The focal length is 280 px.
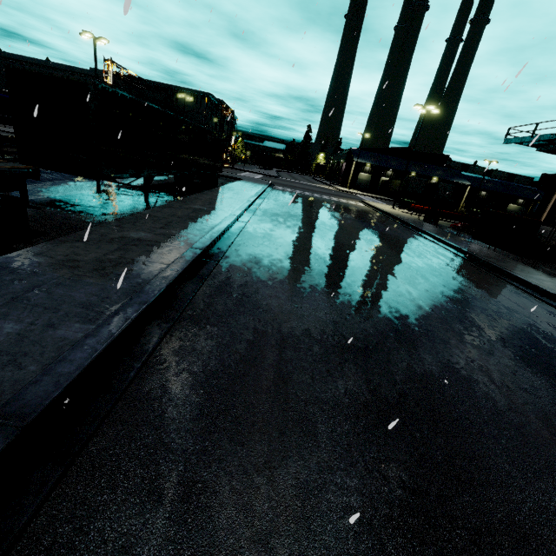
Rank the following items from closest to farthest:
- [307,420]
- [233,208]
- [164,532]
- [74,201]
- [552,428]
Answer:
[164,532] < [307,420] < [552,428] < [74,201] < [233,208]

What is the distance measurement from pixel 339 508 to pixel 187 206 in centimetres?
1113

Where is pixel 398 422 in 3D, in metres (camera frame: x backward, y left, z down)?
(-3.39, -1.47, 1.76)

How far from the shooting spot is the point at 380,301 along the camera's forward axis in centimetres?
674

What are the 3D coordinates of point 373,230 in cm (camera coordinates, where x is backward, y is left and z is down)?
(-1638, -565, -279)

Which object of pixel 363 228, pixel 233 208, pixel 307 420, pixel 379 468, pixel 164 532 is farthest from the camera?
pixel 363 228

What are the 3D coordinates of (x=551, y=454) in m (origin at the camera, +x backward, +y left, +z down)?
(-3.38, -3.32, 2.15)

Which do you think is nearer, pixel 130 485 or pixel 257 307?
pixel 130 485

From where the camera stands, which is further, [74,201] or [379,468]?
[74,201]

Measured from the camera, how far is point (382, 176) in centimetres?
6128

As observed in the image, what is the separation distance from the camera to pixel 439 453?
309 centimetres

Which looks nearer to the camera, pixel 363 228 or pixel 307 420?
pixel 307 420

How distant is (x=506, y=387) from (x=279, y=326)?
150 inches

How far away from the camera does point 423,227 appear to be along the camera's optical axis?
66.9 ft

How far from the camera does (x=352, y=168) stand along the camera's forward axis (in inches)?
2180

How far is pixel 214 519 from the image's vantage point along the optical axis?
2154 millimetres

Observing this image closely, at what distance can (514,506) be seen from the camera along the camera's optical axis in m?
2.70

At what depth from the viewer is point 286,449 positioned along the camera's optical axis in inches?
110

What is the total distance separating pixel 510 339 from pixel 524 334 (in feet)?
2.39

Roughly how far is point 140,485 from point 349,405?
237 centimetres

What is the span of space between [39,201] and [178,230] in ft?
19.0

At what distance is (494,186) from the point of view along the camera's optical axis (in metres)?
63.5

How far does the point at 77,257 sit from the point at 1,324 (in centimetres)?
225
